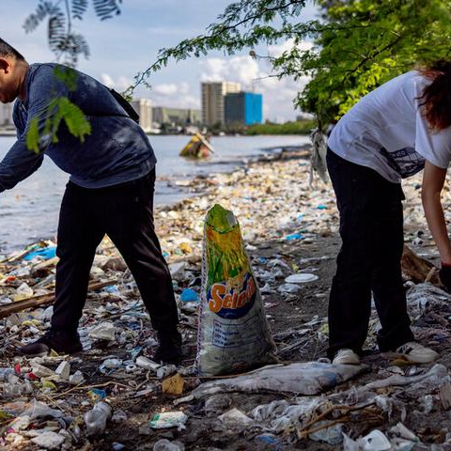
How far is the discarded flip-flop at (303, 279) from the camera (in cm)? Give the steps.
Opposite edges: (284, 279), (318, 277)
True span ~ 27.1 cm
Span in pixels = sqrt((318 - 284)**2 + (279 - 277)**2) = 34 px
Focal length ~ 640 px
Depth = focal length * true span / span in pixels = 640 * 27.1 / 34 = 510.1 cm
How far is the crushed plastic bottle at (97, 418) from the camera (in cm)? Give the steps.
Opposite edges: (104, 401), (87, 436)
True span ~ 15.6 cm
Span in pixels = sqrt((104 - 87)**2 + (436 - 401)**2) = 39 px
Depth = focal length * true span / span in pixels = 640 * 15.6 / 39 = 256.0 cm
